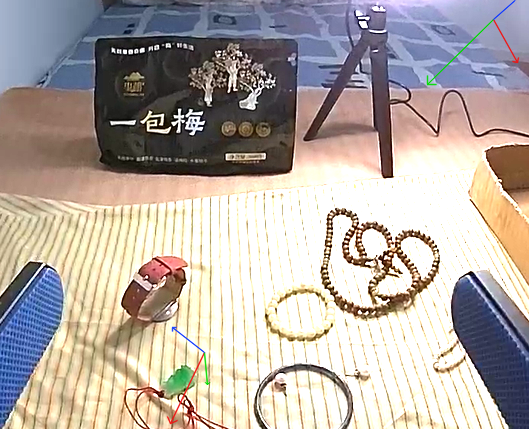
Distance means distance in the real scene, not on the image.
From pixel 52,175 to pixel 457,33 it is 108.1 centimetres.
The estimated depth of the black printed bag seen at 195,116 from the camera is 53.0 centimetres.
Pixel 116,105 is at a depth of 50.9 centimetres.
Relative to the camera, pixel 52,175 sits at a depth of 52.1 centimetres.
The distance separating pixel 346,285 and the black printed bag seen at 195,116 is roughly 25.9 centimetres.
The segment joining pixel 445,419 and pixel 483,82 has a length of 73.4 centimetres.
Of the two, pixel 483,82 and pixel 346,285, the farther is pixel 483,82.
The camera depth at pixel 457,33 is 112.9 centimetres.
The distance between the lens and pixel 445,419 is 31.0 centimetres.
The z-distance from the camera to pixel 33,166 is 53.2 centimetres.
